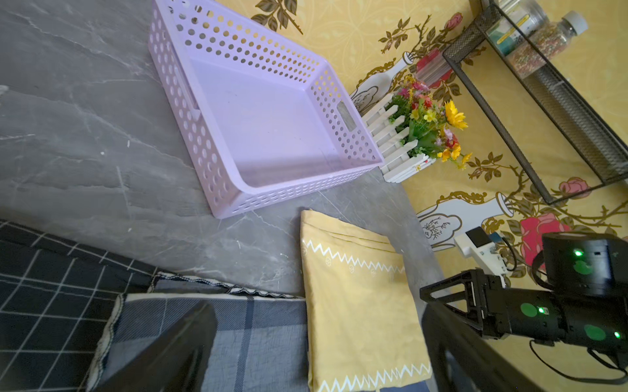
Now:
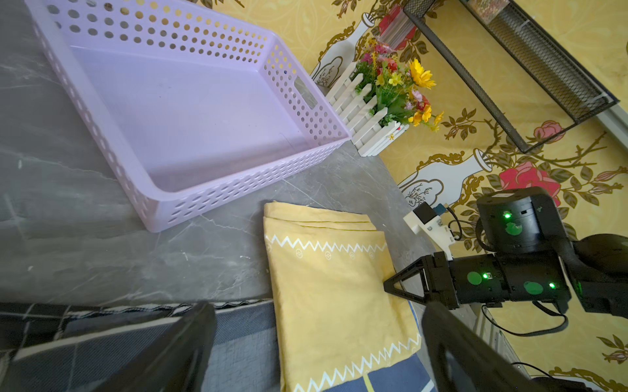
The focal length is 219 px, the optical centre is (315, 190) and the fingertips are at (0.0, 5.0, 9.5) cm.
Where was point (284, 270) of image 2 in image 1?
[316, 274]
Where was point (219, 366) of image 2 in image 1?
[260, 347]
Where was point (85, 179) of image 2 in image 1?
[170, 163]
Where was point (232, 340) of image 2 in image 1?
[272, 327]
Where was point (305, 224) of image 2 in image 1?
[335, 236]
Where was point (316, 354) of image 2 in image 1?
[340, 357]
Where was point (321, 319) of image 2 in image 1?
[344, 326]
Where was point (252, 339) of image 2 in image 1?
[287, 330]
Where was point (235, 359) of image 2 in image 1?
[272, 345]
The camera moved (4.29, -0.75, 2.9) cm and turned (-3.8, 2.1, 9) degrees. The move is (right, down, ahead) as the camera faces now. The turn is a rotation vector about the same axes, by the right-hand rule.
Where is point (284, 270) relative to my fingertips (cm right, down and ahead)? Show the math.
In image 1: (316, 274)
Lens distortion: small
With the camera's turn undone = (316, 274) rotated by (3.8, -2.1, -9) degrees = (320, 257)
Disparity in x = 320 - 284 = 36 px
Pixels from centre = 320 - 315 = 5 px
Depth = (focal length * move right - pixels from centre * move ahead) / disparity = (219 * 4.29 - 5 * 2.9) / 36 = (939.51 - 14.5) / 36 = 925.01 / 36 = 25.7 cm
Right of the camera ≈ -3.6 cm
Down from the camera ≈ 8.8 cm
From the fingertips = (right, down, depth) - fingertips = (-3.6, 8.8, 25.7) - (0.0, 5.0, 9.5) = (-3.6, 3.8, 16.2) cm
If I closed now, would that point be between the fingertips? no
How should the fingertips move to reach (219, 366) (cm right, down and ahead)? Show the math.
In image 1: (260, 347)
Lens distortion: small
With the camera's turn undone = (260, 347) rotated by (3.8, -2.1, -9) degrees = (277, 334)
Disparity in x = 277 - 219 = 58 px
Pixels from centre = 277 - 315 = -38 px
Depth = (focal length * move right - pixels from centre * move ahead) / disparity = (219 * 4.29 - (-38) * 2.9) / 58 = (939.51 - (-110.2)) / 58 = 1049.71 / 58 = 18.1 cm
Right of the camera ≈ -8.0 cm
Down from the camera ≈ 13.7 cm
From the fingertips = (right, down, depth) - fingertips = (-8.0, 13.7, 18.1) - (0.0, 5.0, 9.5) = (-8.0, 8.7, 8.6) cm
If I closed now, would that point be between the fingertips? no
